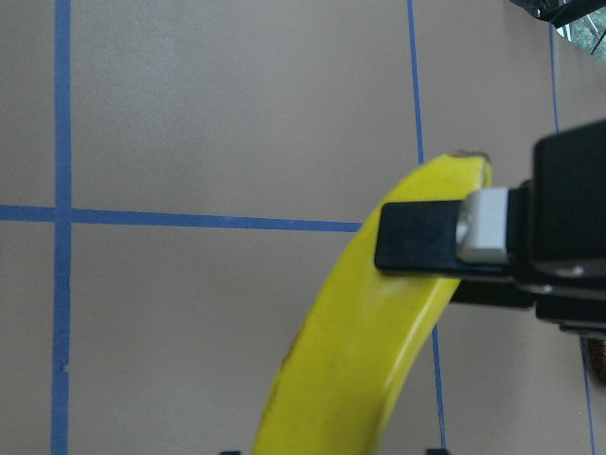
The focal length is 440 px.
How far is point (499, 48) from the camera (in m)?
0.70
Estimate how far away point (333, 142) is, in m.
0.46
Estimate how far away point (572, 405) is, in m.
0.71
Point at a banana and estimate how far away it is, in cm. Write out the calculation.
Position in the image: (369, 322)
Edge pixels: (325, 283), (428, 334)
Size in the image = sqrt((428 - 325)**2 + (334 - 283)**2) = 115 px
Real size ~ 3.5 cm
Distance from the camera = focal length * real size / size in the image = 440 * 3.5 / 115 = 13.4 cm
